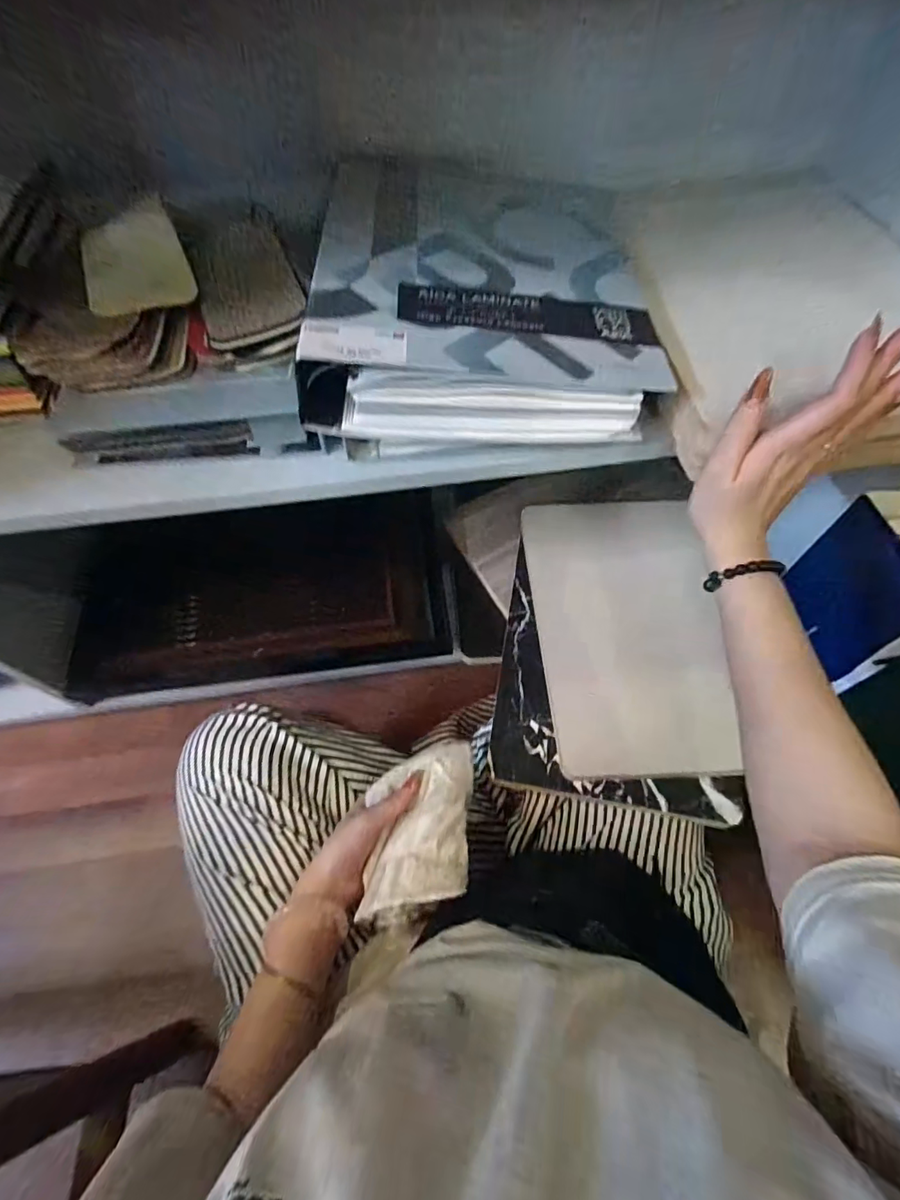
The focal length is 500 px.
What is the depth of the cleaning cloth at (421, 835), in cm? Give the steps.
Opposite edges: (414, 755), (403, 921)
Physical span ~ 14.8 cm
Apparent span = sqrt((414 - 403)**2 + (921 - 755)**2) = 166 px
Distance = focal length * physical span / apparent span = 500 * 14.8 / 166 = 44.6 cm
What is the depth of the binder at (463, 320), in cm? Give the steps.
Opposite edges: (294, 377), (676, 380)
Physical span ~ 32.3 cm
Apparent span = sqrt((676 - 294)**2 + (380 - 377)**2) = 382 px
Distance = focal length * physical span / apparent span = 500 * 32.3 / 382 = 42.3 cm
